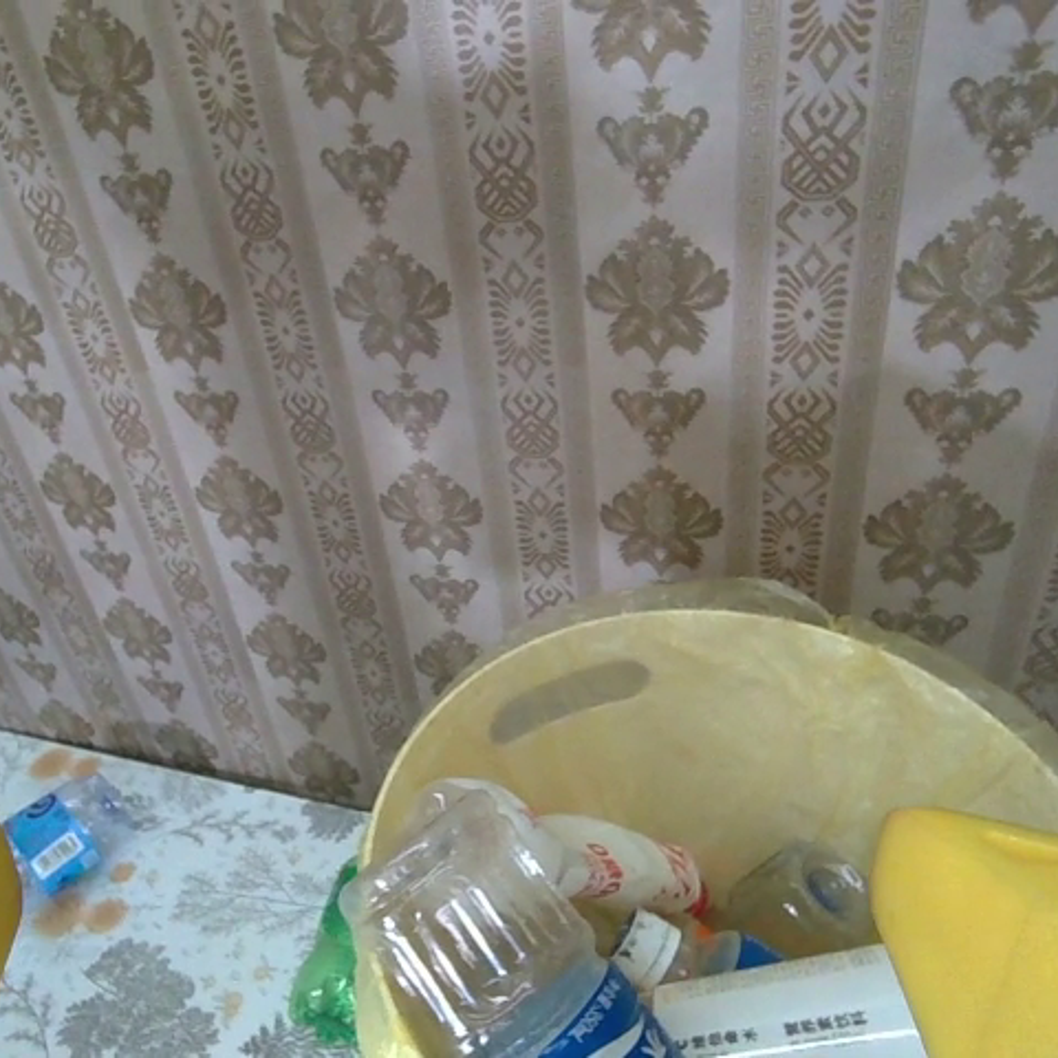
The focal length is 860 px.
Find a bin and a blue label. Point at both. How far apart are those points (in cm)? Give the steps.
Bin: at (719, 717), depth ≈ 44.2 cm
Blue label: at (47, 836), depth ≈ 68.8 cm
Gap across the image ≈ 48.3 cm
Depth gap = 68.8 - 44.2 = 24.6 cm
Straight-line distance = sqrt(gap across the image^2 + depth gap^2) = sqrt(48.3^2 + 24.6^2) = 54.2 cm
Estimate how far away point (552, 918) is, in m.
0.28
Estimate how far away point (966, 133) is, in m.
0.35
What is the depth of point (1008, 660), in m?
0.47
